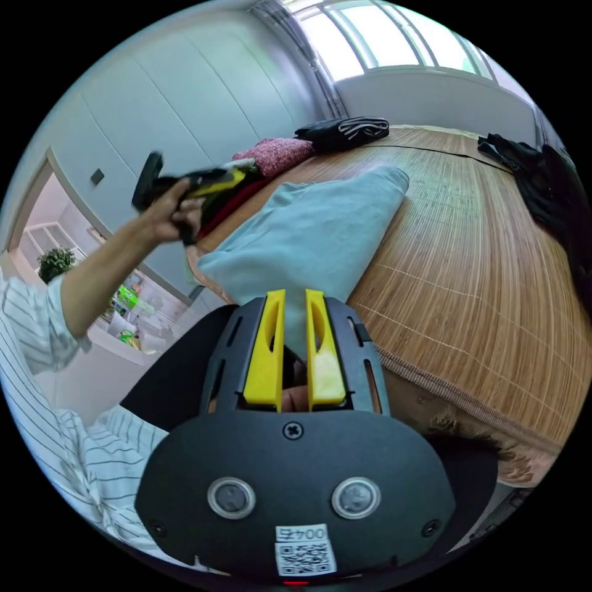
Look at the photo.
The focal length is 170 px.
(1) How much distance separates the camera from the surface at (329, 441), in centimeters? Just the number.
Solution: 4.1
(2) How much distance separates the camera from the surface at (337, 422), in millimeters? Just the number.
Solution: 46
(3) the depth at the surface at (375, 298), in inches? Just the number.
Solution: 7.1
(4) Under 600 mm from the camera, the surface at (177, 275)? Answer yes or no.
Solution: No.
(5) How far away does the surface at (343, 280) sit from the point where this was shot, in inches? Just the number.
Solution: 6.9
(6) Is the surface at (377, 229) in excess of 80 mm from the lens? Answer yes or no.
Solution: Yes.
